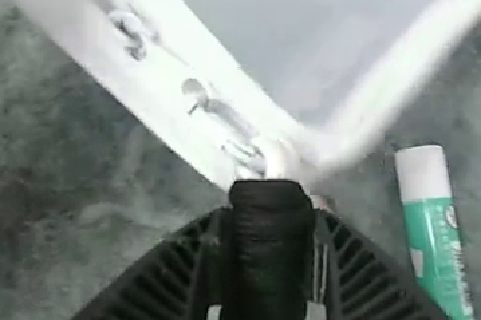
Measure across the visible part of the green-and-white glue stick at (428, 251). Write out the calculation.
Actual size ≈ 2.0 cm
Edges: (411, 255), (461, 245)
Size in the image = √((461 − 411)² + (255 − 245)²) = 51 px
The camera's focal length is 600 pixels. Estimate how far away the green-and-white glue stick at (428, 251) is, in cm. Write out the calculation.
Depth = focal length × actual size / size in the image = 600 × 2.0 / 51 = 23.5 cm
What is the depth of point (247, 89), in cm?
14.6
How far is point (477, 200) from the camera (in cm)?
25.7
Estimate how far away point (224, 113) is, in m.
0.146
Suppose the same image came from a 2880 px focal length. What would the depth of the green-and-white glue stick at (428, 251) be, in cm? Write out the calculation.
Depth = focal length × actual size / size in the image = 2880 × 2.0 / 51 = 112.9 cm
